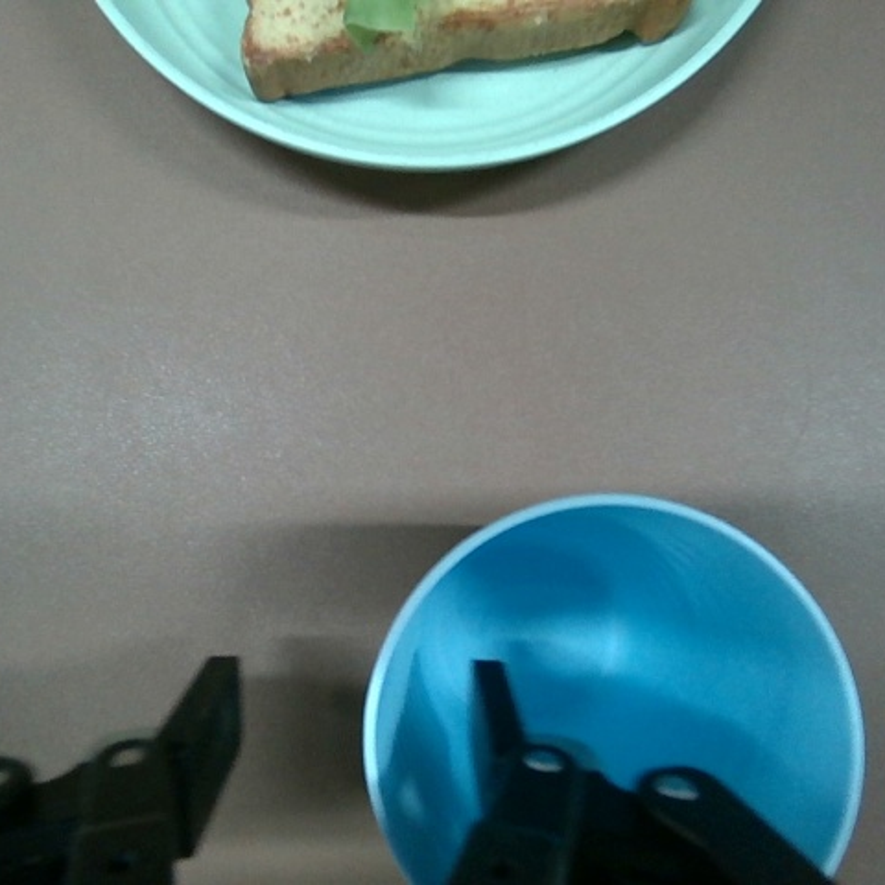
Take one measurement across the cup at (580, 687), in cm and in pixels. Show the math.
Physical size ≈ 7.4 cm
Edges: (367, 693), (852, 680)
Size in pixels = √((852 - 367)² + (693 - 680)²) = 485 px
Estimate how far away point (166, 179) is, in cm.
20.0
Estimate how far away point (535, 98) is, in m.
0.195
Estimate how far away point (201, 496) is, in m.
0.195
